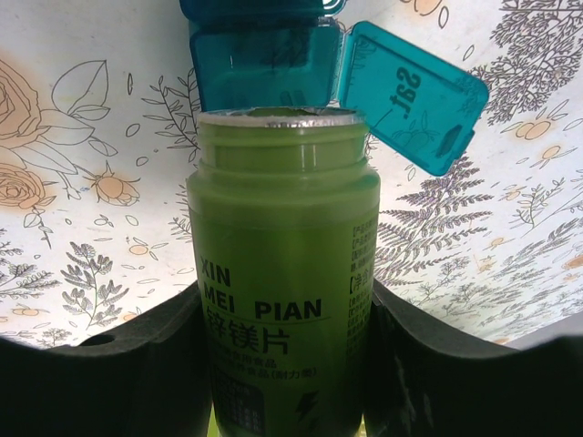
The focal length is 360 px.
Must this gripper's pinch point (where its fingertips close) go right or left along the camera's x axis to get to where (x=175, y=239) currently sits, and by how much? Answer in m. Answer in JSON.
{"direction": "left", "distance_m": 0.060}

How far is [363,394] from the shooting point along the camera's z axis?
3.96 inches

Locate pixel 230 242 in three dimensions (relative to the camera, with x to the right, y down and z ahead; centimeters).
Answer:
(-1.3, 0.4, 7.8)

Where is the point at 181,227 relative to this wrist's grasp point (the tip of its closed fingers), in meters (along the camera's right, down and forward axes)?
(-0.054, -0.017, 0.031)

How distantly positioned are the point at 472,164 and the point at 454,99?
0.113 meters

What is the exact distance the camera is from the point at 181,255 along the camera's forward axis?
0.201 metres

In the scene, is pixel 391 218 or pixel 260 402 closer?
pixel 260 402

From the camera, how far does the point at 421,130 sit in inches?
3.56

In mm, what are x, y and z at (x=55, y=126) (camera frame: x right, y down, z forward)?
(-82, -34, 123)

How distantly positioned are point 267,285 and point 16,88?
0.103 meters

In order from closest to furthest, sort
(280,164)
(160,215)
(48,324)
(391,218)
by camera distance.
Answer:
1. (280,164)
2. (160,215)
3. (391,218)
4. (48,324)

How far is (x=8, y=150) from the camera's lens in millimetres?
128

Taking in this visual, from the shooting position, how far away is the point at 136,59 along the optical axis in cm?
10.9

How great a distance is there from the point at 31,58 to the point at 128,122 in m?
0.032

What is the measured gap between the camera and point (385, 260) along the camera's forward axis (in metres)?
0.247

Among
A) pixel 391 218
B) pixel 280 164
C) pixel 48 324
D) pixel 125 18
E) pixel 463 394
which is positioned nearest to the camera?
pixel 463 394

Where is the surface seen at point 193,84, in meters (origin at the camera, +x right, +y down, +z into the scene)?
(-0.033, -0.046, 0.120)

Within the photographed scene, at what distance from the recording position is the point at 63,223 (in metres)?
0.163

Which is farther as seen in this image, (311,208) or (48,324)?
(48,324)

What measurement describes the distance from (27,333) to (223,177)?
0.255 meters

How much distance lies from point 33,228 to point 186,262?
76mm

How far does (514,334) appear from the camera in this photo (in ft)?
1.624

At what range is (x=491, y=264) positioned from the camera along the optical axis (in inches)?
11.17

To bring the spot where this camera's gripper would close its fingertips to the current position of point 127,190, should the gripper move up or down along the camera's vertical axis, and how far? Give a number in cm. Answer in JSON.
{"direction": "up", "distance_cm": 3.3}

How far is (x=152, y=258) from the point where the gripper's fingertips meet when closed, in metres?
0.090

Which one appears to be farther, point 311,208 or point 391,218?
point 391,218

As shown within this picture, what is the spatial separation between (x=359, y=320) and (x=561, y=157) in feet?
0.547
